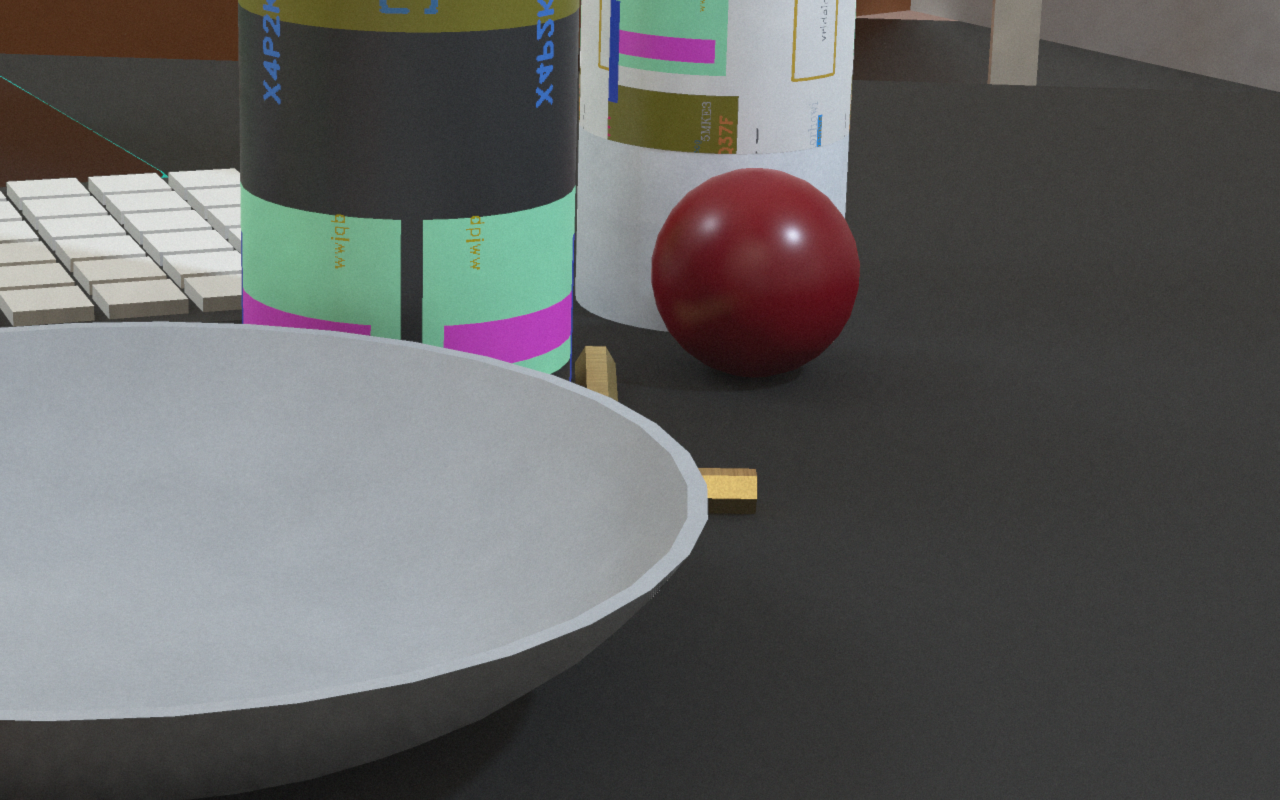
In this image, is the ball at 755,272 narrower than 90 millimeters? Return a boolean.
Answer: true
